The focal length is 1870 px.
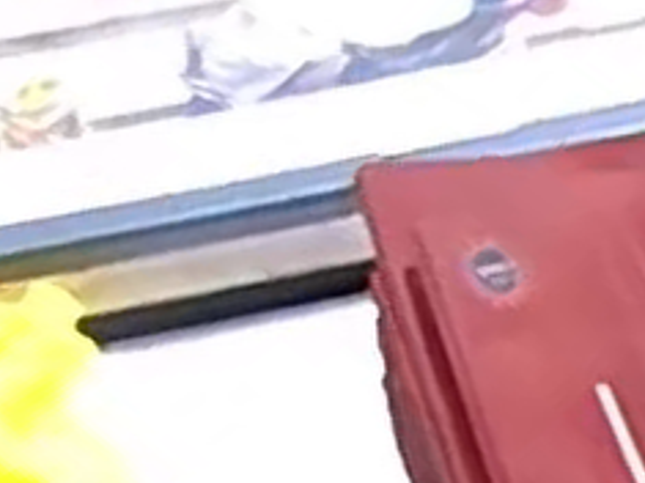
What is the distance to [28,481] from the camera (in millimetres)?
1581

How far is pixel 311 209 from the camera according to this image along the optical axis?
172.0 cm

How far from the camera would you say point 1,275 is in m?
1.74

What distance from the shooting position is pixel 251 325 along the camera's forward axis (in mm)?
1728

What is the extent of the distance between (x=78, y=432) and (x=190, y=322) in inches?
7.21

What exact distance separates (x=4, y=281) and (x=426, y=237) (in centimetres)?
130.4

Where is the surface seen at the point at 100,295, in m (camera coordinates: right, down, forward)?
(-0.203, 0.048, 1.732)

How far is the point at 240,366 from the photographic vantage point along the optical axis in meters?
1.68

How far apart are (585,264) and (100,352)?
4.177 ft

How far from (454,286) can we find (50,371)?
48.37 inches

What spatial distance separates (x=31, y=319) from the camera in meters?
1.70

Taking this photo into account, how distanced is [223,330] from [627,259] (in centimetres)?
130.2

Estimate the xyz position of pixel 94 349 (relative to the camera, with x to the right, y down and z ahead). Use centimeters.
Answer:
(-20.3, 9.6, 169.7)

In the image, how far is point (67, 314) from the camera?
1.74 metres

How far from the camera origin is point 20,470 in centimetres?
158.2

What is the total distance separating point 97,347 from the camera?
1.72 metres

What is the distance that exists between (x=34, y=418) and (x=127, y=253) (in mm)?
187

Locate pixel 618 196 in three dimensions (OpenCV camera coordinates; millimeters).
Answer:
(75, -11, 474)
